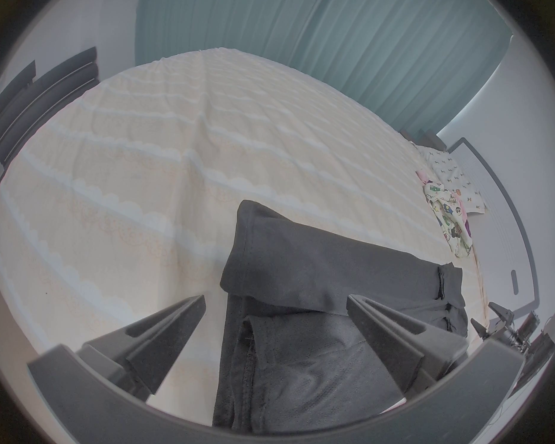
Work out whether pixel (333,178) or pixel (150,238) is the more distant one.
pixel (333,178)
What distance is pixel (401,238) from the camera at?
about 229 mm
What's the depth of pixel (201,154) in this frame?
about 147 mm
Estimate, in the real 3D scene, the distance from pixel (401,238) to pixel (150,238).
about 344 mm
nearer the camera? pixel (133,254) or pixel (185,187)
pixel (133,254)
